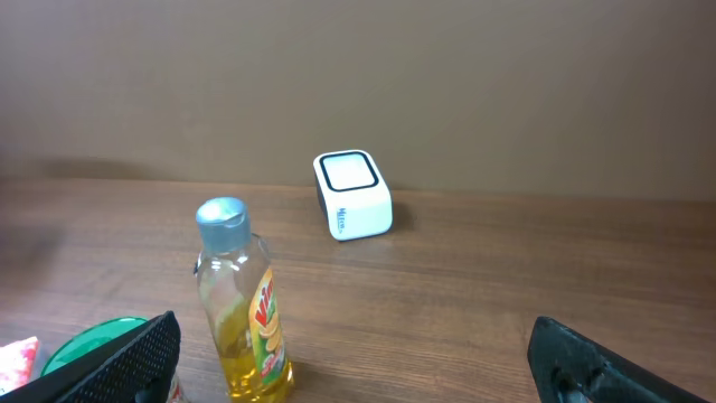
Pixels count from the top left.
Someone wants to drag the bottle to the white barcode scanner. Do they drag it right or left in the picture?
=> right
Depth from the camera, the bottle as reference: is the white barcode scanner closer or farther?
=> farther
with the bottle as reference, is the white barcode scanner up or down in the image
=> up
